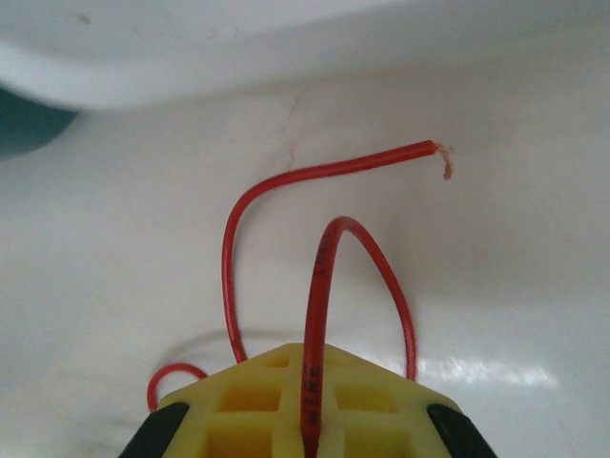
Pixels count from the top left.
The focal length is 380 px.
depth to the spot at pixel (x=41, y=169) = 5.5 inches
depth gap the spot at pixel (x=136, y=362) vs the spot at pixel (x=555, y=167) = 2.4 inches
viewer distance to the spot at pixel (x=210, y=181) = 4.7 inches
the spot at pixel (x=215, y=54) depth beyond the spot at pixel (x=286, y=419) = 1.8 inches
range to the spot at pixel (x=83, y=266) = 5.7 inches
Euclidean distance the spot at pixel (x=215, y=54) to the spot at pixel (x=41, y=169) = 3.4 inches
